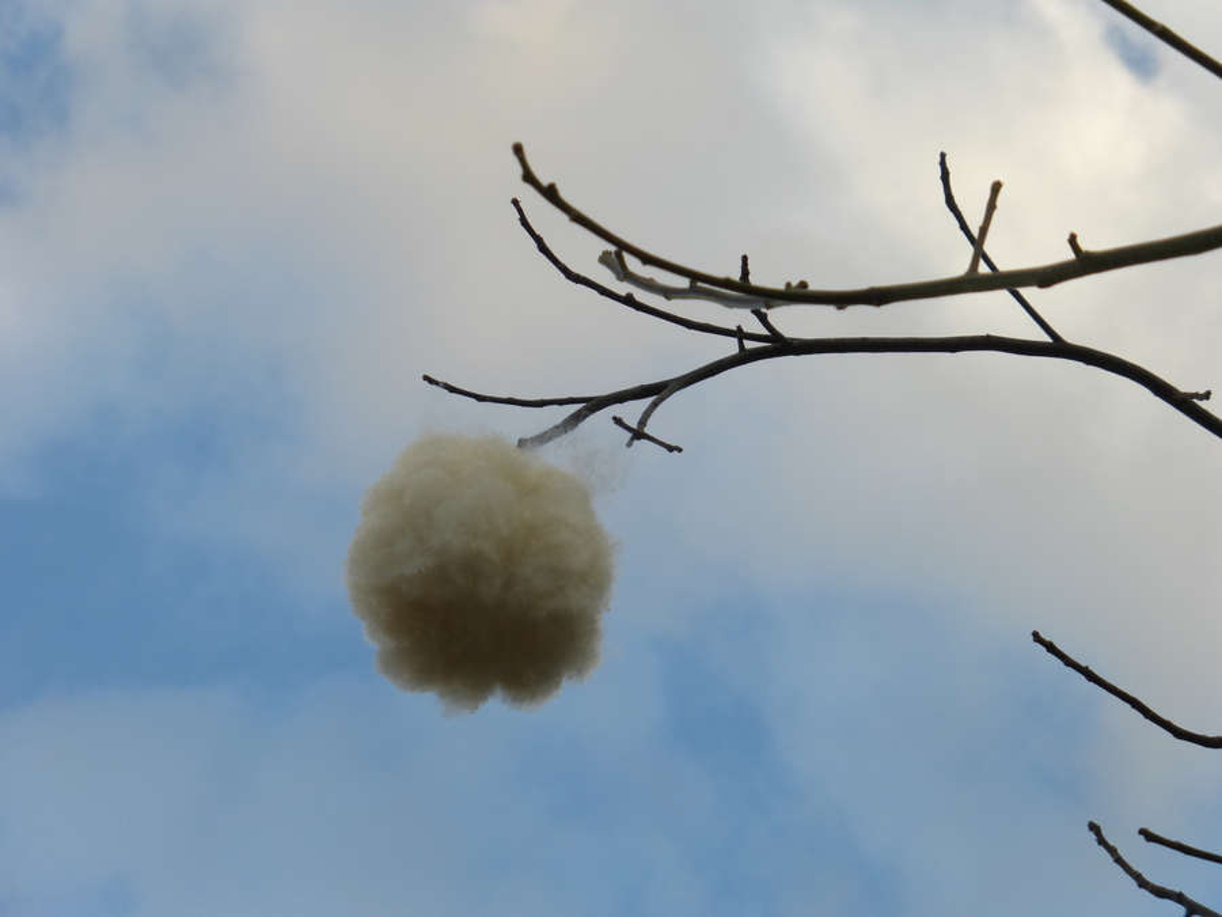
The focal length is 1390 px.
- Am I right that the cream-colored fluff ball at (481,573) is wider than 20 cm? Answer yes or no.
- No
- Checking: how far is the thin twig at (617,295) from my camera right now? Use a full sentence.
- In this image, the depth of the thin twig at (617,295) is roughly 56.7 cm.
